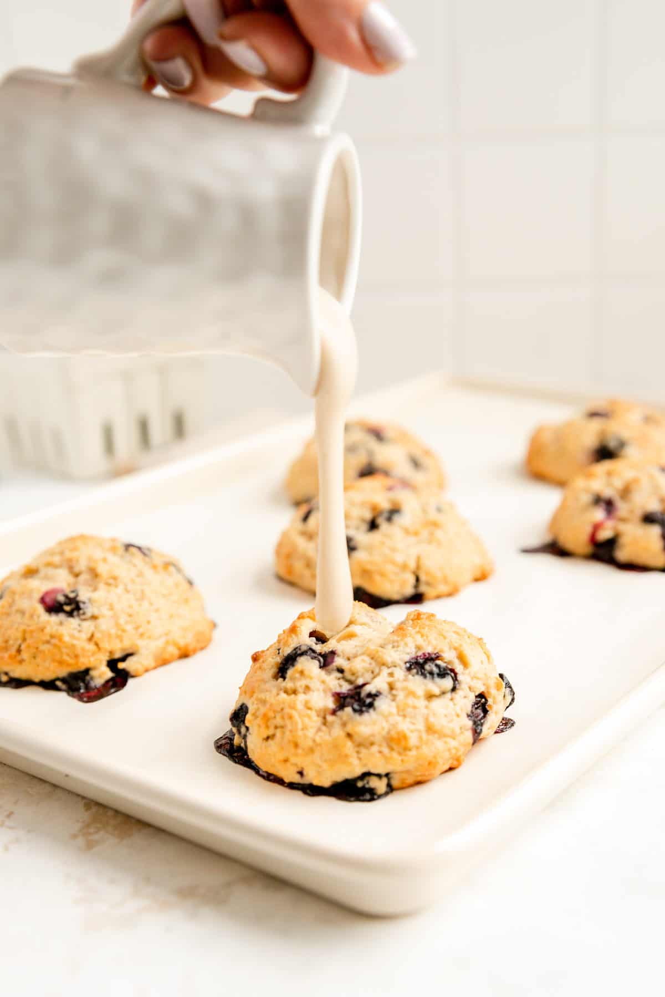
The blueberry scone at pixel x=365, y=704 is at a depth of 49 centimeters.
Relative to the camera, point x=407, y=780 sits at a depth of 48 centimeters.
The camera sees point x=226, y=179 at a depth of 42 centimeters.
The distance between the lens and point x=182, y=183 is 42 centimeters.
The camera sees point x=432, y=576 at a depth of 61 centimeters.
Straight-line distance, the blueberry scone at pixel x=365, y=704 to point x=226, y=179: 15 centimeters.
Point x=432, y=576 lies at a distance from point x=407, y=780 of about 14 centimeters.
